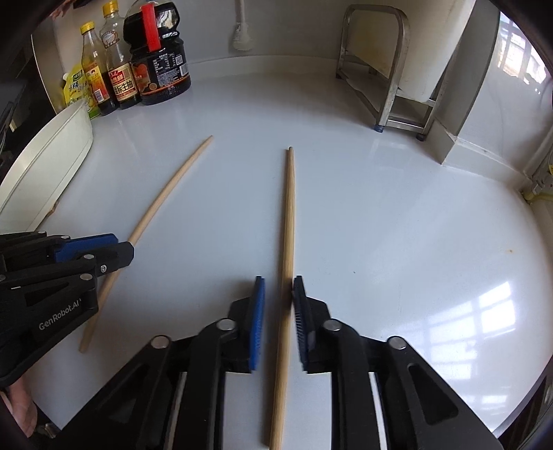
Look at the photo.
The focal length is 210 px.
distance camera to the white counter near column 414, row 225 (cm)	15.1
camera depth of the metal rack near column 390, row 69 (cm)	16.1
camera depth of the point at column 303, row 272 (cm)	13.3
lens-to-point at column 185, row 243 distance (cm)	14.2
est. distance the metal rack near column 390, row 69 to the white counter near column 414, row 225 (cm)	18.2
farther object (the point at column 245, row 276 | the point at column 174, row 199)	point at column 174, row 199
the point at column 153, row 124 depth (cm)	23.5
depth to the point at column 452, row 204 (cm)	16.6
